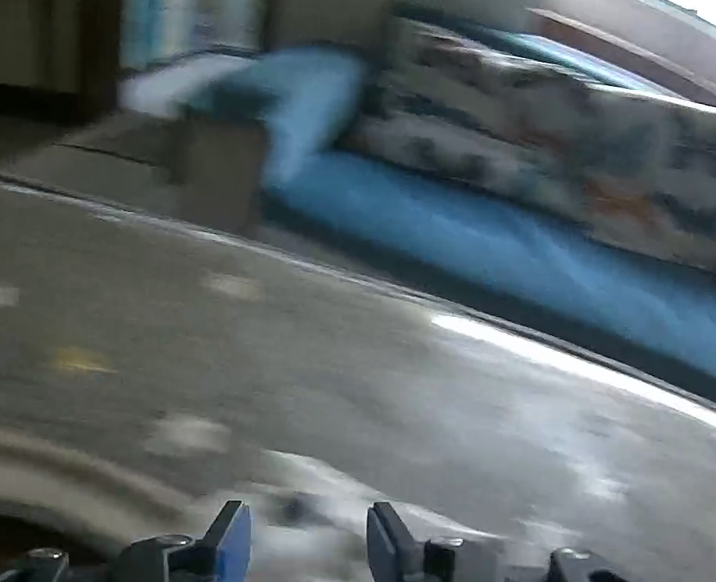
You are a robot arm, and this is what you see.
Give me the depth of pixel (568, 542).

around 0.236 m

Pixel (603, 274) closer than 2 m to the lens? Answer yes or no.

yes

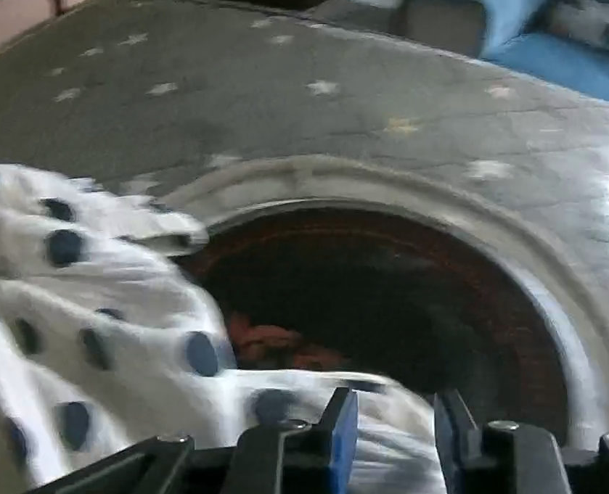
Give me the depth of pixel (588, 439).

around 0.199 m

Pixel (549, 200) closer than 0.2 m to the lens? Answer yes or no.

no

